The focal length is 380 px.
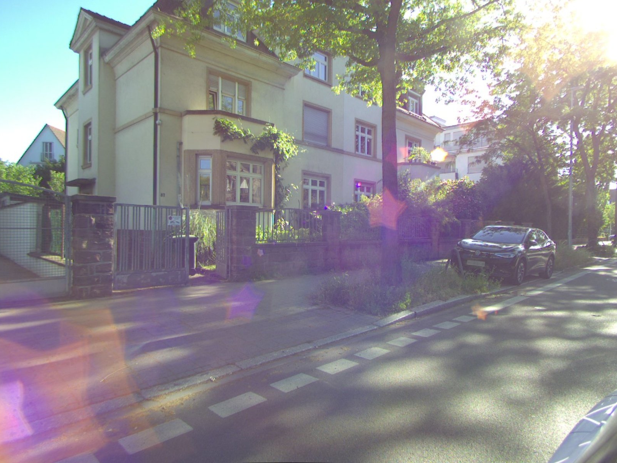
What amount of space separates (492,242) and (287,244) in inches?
235

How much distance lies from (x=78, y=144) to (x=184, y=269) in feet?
42.0

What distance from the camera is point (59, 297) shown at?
660cm

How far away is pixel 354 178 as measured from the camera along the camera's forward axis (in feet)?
67.7

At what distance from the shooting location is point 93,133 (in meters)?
15.7

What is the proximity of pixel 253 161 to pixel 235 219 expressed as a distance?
5721 mm

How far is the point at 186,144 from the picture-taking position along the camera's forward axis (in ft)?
43.2

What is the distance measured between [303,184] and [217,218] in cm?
821

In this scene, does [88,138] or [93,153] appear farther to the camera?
[88,138]

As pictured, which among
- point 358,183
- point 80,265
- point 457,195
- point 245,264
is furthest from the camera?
point 457,195

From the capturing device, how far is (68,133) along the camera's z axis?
21.1m

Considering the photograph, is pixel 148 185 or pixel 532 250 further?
pixel 148 185

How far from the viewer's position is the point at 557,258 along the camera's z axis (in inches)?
518

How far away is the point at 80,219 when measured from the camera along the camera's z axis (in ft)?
21.8

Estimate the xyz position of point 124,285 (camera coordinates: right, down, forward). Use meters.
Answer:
(-3.64, 1.02, 7.38)

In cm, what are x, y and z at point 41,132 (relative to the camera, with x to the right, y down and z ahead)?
(-3704, -1326, 5097)

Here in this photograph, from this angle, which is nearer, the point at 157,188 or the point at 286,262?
the point at 286,262

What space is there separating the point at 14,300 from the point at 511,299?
31.8 feet

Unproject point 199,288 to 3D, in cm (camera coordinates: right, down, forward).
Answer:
(-227, 114, 785)

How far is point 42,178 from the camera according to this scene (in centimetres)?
3115

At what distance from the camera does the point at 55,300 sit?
640 centimetres

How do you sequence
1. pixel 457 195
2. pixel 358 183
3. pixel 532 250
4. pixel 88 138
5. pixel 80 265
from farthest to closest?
pixel 457 195 > pixel 358 183 > pixel 88 138 > pixel 532 250 > pixel 80 265

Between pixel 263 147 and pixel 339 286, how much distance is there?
820 cm
